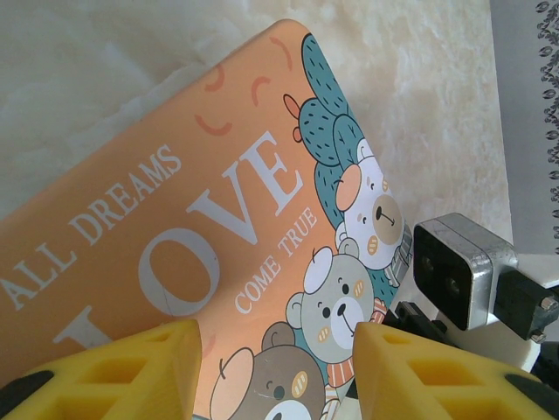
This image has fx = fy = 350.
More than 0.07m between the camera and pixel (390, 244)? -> Yes.
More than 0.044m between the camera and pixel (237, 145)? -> Yes.
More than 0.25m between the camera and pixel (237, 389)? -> No.
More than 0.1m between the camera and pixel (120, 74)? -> Yes.
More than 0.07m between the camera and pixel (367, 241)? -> Yes.
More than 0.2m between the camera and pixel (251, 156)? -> No.
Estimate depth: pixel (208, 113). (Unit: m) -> 0.102
